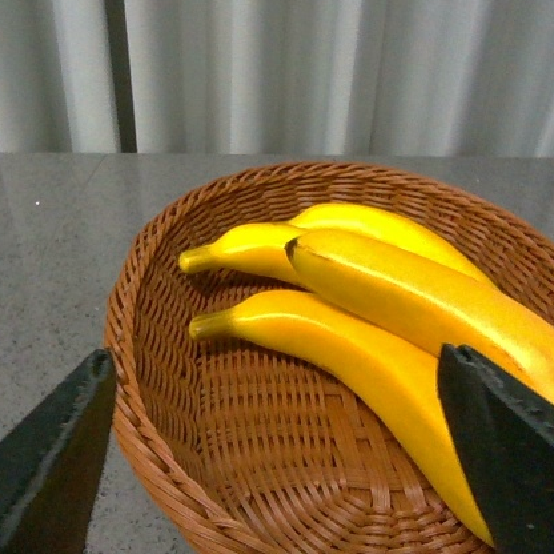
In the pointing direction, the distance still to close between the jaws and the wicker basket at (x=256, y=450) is 100 millimeters.
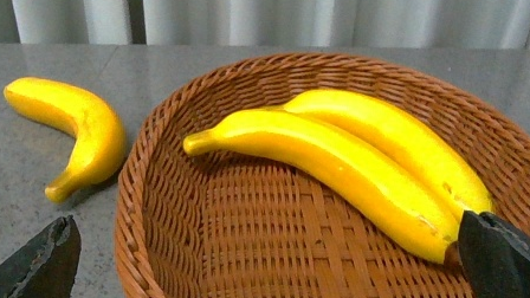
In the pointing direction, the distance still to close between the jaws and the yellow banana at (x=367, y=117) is 244 millimeters.
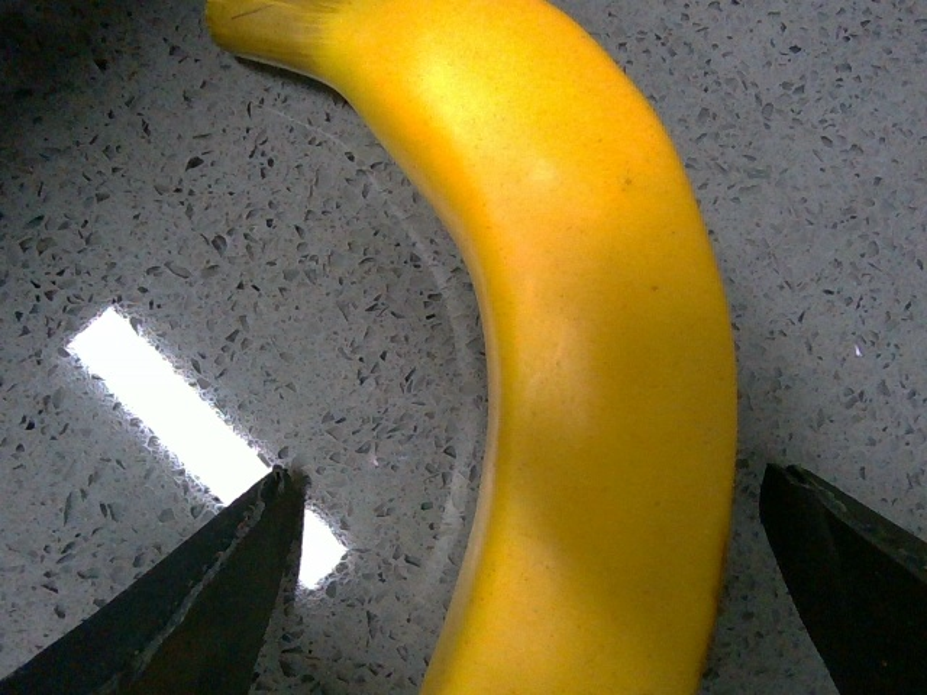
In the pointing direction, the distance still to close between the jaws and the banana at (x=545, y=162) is 8 millimeters.
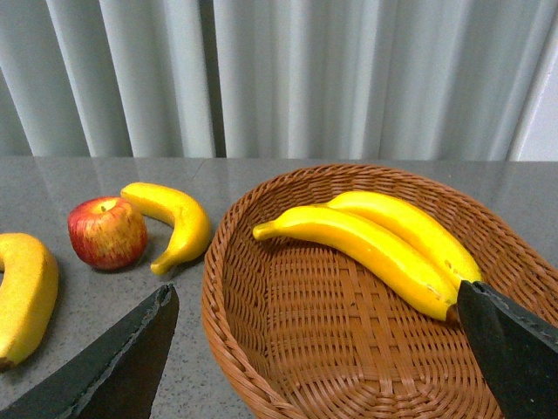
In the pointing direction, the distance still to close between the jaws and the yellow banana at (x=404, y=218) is 227 millimeters.
